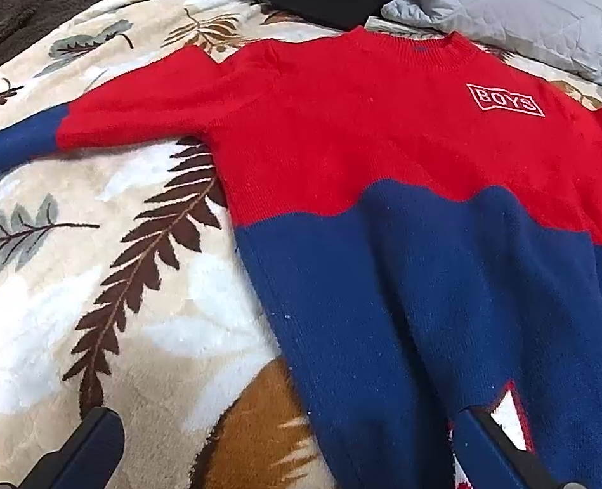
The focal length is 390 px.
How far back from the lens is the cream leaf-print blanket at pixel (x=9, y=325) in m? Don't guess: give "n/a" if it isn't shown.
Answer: About 0.164 metres.
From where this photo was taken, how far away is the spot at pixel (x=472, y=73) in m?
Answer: Roughly 0.367 metres from the viewpoint.
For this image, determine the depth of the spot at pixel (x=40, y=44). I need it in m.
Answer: About 0.434 metres.
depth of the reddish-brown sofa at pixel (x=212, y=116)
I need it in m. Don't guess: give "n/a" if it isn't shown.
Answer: n/a
